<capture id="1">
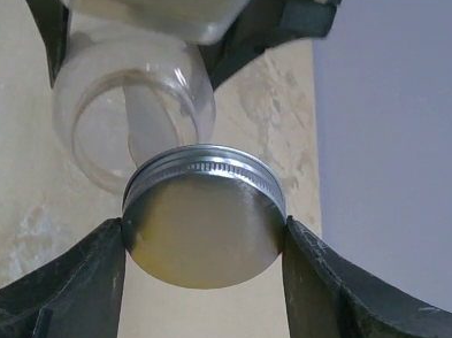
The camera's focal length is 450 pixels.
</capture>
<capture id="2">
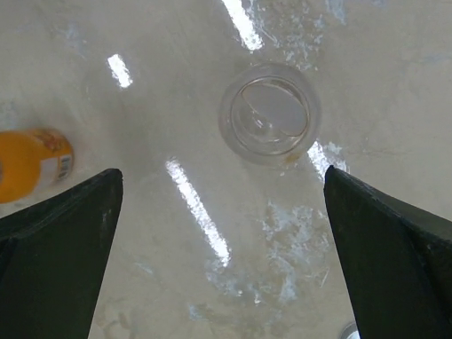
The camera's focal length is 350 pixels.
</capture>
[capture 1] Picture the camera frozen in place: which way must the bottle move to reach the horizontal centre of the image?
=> Right.
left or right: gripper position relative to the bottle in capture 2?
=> Right.
